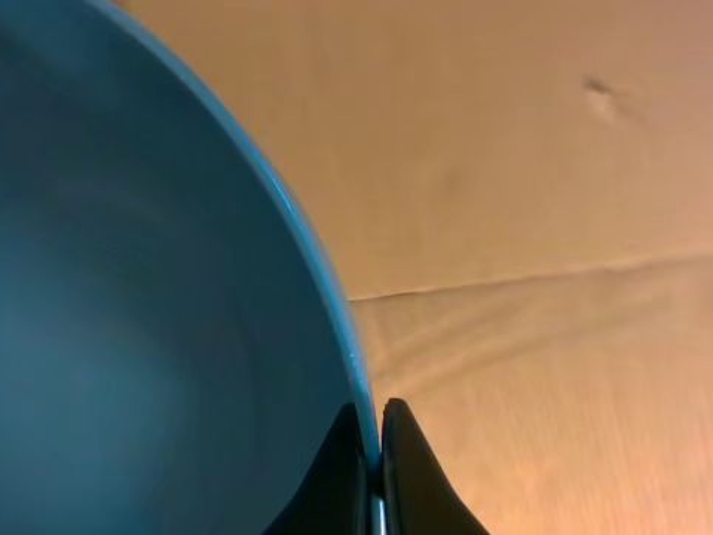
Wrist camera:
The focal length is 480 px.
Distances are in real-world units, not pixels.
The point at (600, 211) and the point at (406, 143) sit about 14.3 cm from each other.
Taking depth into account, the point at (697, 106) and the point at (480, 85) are 12.8 cm apart.
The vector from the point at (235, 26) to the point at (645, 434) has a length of 44.5 cm.
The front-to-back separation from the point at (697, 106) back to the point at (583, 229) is 5.1 cm.
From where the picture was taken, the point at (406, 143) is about 35.7 cm away.
